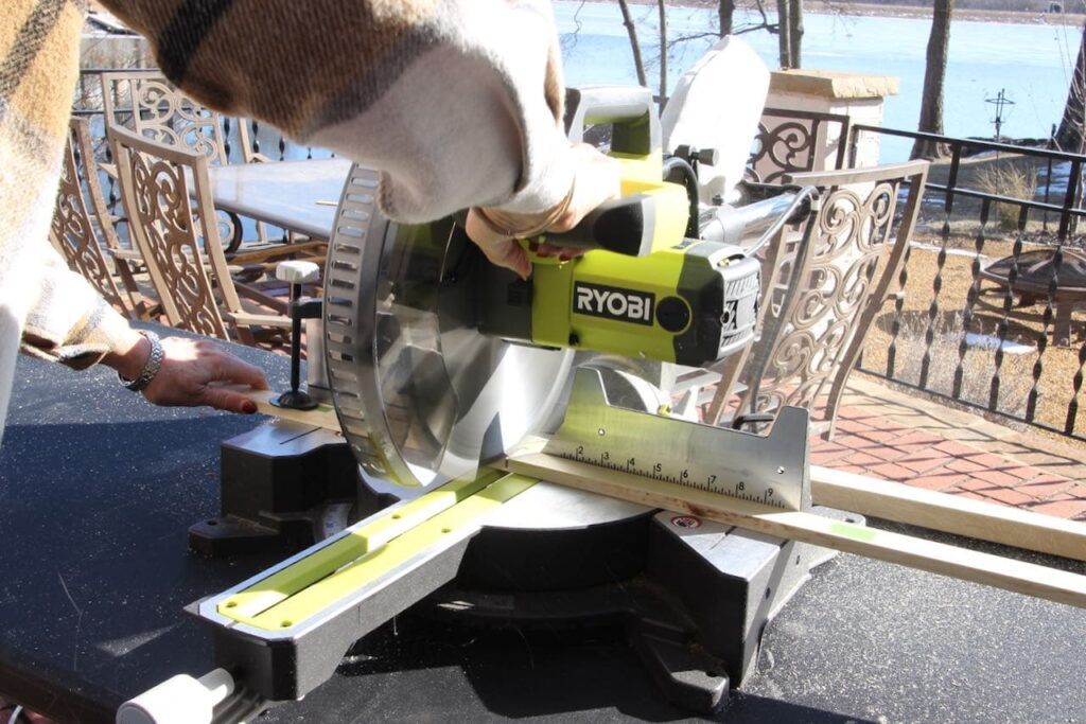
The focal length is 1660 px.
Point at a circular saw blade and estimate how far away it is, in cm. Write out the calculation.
Position in the image: (421, 349)
Edges: (348, 177), (476, 468)
Size in pixels = √((476 - 348)² + (468 - 177)²) = 318 px
True size ≈ 32.3 cm
Distance = focal length · true size / size in pixels = 1660 · 32.3 / 318 = 168.6 cm
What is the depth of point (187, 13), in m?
1.259
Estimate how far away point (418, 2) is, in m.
1.273
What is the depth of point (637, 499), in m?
1.778
